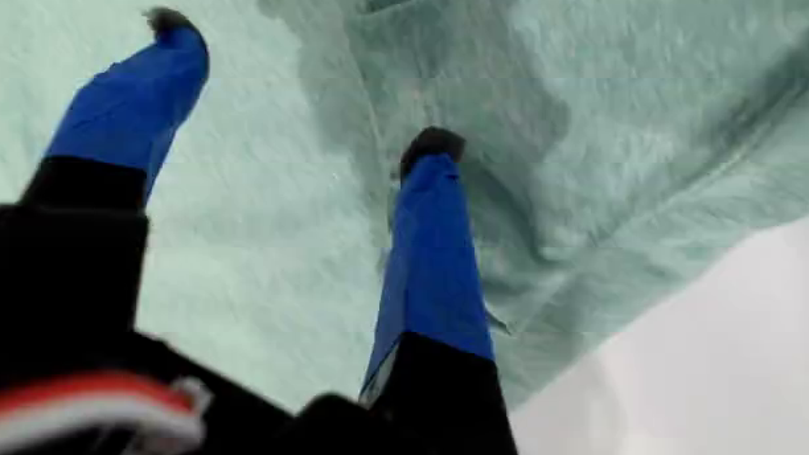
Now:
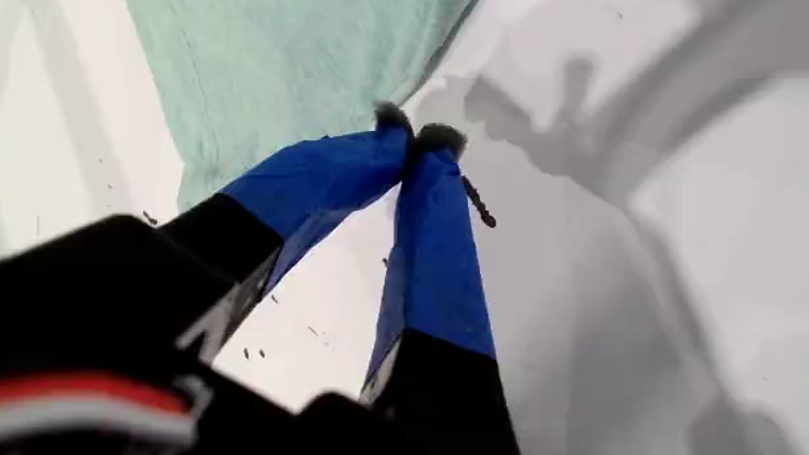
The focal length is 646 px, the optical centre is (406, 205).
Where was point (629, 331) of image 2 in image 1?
out of view
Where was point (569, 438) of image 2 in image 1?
out of view
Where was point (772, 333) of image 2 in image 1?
out of view
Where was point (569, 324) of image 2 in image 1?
out of view
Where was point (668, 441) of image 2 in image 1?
out of view
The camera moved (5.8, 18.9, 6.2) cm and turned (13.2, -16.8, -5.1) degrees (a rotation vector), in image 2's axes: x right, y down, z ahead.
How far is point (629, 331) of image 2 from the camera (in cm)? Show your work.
In image 1: out of view, so can't triangulate
Depth ~ 16.5 cm
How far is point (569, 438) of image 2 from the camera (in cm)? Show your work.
In image 1: out of view, so can't triangulate
Depth ~ 18.1 cm
